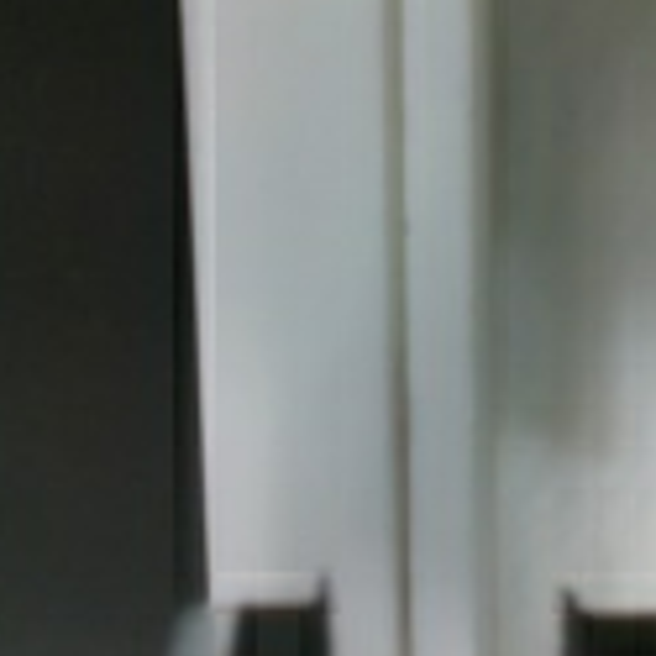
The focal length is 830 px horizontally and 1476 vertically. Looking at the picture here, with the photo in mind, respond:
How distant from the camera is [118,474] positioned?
12.6cm

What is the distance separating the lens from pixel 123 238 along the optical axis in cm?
12.1

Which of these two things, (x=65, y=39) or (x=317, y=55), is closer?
(x=317, y=55)

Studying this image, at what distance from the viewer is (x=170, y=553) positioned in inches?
4.93

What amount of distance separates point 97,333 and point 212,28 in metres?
0.050

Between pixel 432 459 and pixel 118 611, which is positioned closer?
pixel 432 459

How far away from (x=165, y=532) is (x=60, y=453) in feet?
0.058

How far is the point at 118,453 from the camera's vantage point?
12.6 centimetres

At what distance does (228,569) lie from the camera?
0.284 feet

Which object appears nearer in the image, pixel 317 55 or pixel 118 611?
pixel 317 55

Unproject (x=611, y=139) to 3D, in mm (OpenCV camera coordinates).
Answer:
(35, -13, 98)

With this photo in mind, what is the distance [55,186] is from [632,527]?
0.084 metres

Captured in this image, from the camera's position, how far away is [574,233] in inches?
3.98

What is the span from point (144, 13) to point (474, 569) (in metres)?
0.063

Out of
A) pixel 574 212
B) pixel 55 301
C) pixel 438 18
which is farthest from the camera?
pixel 55 301

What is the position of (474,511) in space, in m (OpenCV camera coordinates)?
(0.015, 0.011, 0.086)

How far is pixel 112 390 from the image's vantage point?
12.5cm

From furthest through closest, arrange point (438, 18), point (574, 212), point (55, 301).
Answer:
point (55, 301)
point (574, 212)
point (438, 18)

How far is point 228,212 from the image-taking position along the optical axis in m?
0.085

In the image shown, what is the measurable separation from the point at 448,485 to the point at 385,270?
14 mm

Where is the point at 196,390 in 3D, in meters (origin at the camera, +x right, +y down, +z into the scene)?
(-0.018, 0.005, 0.119)

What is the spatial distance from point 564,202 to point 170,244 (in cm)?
5.4

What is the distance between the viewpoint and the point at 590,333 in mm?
102
